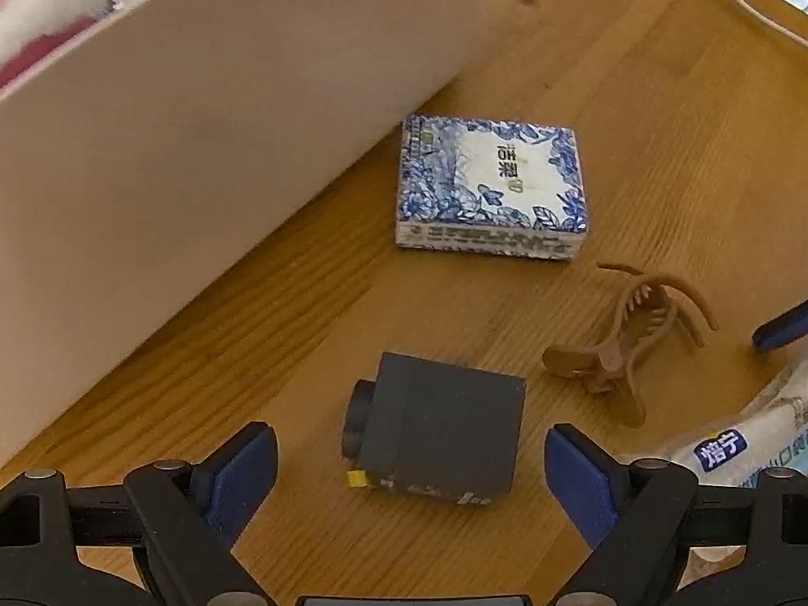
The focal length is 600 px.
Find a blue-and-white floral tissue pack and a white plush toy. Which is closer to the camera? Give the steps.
Blue-and-white floral tissue pack: pixel (482, 187), depth: about 19.2 cm
White plush toy: pixel (24, 4), depth: about 11.3 cm
Depths: 11.3 < 19.2
Answer: white plush toy
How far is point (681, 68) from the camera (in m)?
0.265
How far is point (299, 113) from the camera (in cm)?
15.9
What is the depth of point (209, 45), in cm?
11.1
